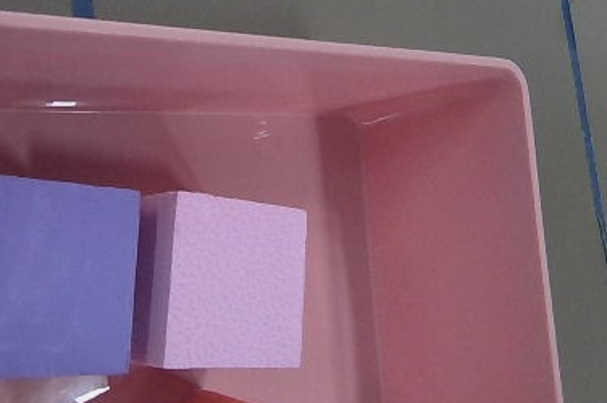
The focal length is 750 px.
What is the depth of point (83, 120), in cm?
31.2
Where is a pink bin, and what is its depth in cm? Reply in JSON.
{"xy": [422, 394], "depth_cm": 37.9}
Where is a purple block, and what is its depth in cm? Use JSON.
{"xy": [20, 271], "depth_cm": 23.1}
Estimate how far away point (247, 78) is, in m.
0.291
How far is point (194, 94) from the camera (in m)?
0.309
